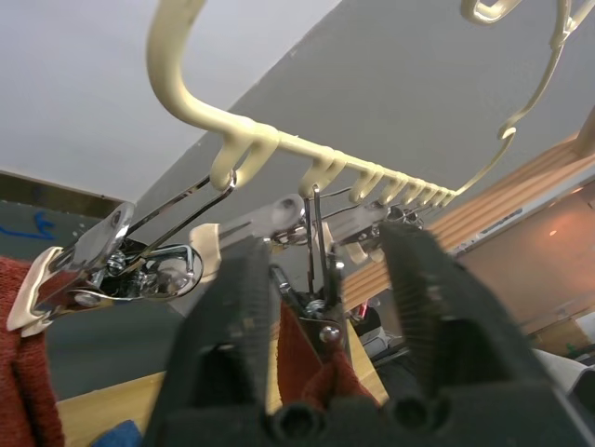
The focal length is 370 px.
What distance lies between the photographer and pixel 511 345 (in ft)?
0.204

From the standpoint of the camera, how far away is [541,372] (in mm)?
56

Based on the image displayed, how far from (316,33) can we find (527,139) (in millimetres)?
473

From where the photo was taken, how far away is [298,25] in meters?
0.773

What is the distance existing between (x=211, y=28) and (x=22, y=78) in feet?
1.181

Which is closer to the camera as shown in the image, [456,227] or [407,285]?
[407,285]

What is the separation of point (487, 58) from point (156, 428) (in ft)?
2.287

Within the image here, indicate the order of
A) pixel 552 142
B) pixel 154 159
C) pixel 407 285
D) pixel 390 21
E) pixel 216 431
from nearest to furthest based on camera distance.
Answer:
pixel 216 431 → pixel 407 285 → pixel 552 142 → pixel 390 21 → pixel 154 159

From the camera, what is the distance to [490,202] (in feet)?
1.650

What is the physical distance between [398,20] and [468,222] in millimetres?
410

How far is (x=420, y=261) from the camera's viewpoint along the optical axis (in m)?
0.082

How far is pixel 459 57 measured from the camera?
2.037ft

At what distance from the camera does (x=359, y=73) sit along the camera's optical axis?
0.725m

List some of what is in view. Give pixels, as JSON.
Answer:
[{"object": "metal clip", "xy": [323, 256]}]

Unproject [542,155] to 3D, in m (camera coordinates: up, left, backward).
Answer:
(0.090, -0.318, -0.482)

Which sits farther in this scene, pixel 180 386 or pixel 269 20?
pixel 269 20

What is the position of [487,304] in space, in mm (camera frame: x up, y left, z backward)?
(-15, -37, -72)

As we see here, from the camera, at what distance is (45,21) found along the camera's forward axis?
61.5 centimetres
